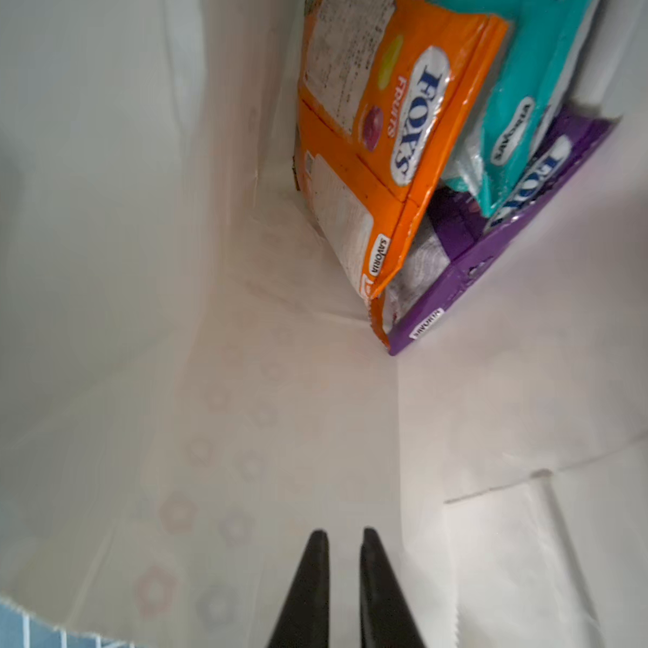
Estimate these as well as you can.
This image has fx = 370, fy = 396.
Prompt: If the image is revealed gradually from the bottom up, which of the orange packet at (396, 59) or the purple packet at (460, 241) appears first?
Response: the purple packet

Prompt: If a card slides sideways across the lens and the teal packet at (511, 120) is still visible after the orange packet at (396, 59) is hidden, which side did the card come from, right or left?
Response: left

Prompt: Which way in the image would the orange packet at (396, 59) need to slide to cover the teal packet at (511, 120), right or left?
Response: right

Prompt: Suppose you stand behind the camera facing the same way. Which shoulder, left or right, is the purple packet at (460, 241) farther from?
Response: left

